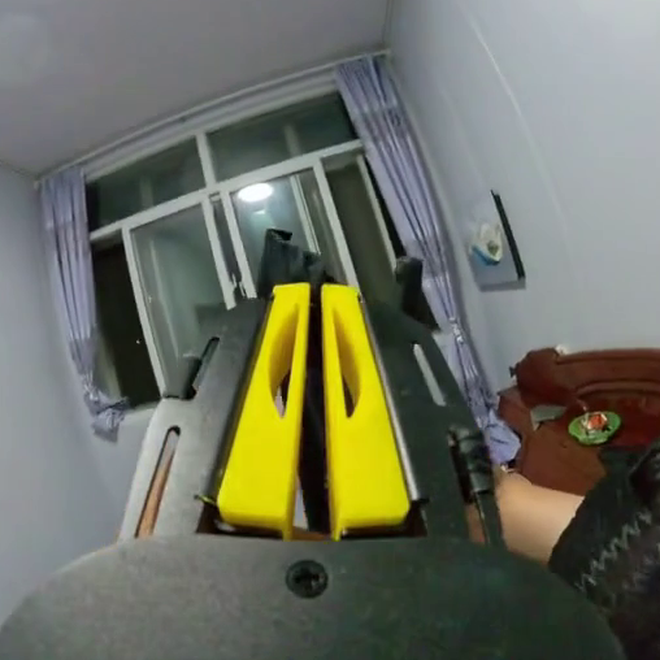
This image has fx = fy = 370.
How far away from the viewer does point <242, 231> sit? Roughly is fine. Don't use digits. Two hundred eighty-six centimetres.
Roughly how far is point <482, 164> from point <118, 352> in the actual scene? Roughly is fine. Don't use digits. Three hundred twenty-six centimetres.
Let me know the depth of point <30, 38>. Roughly is fine. Don't use digits. One hundred twenty-seven centimetres.
How much distance lies between point <30, 38> and point <40, 416>, point to point? Roughly is fine. Don't use digits. Two hundred eighty centimetres.
